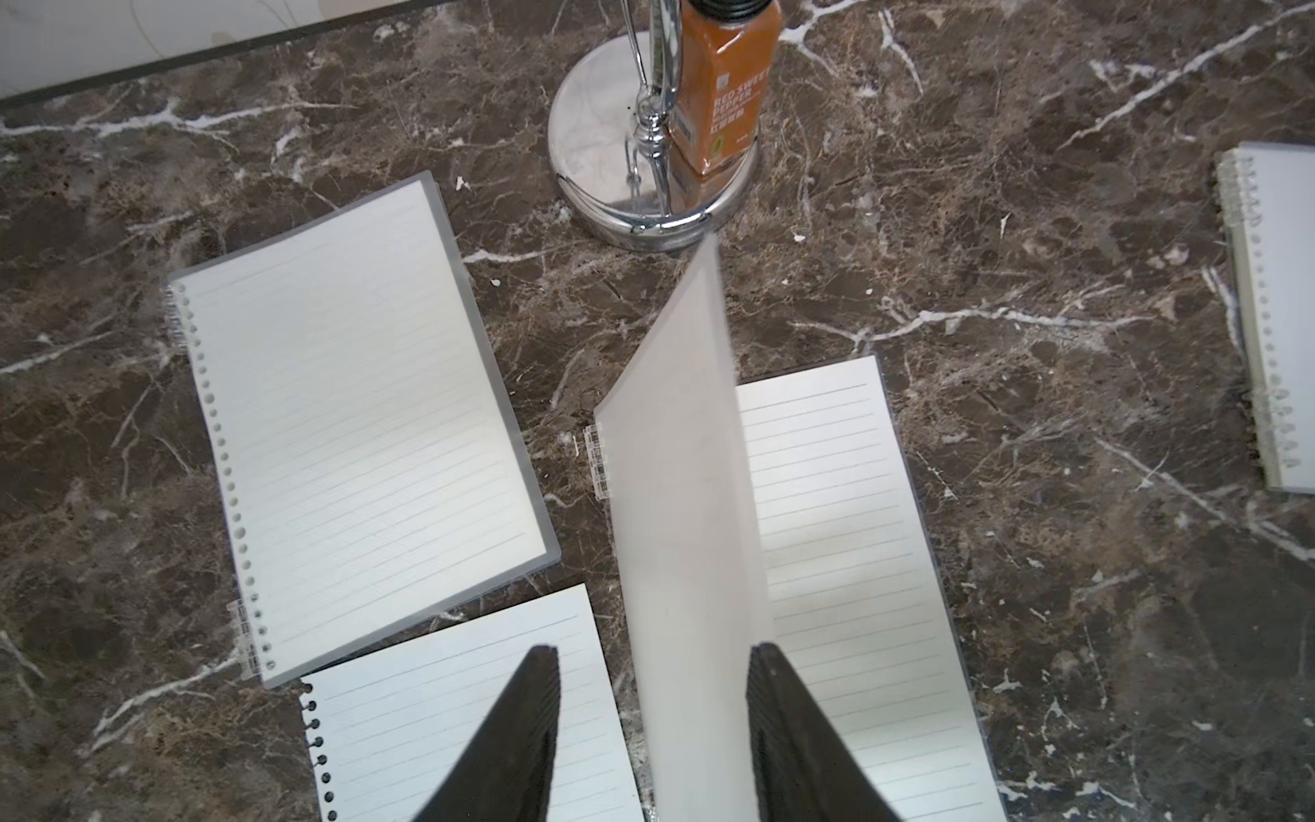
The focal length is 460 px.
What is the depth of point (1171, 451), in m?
0.278
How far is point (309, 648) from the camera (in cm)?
27.0
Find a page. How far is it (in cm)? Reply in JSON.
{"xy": [865, 635], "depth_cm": 26.5}
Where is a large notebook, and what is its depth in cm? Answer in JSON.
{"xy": [385, 515], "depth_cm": 28.4}
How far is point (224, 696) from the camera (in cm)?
27.3
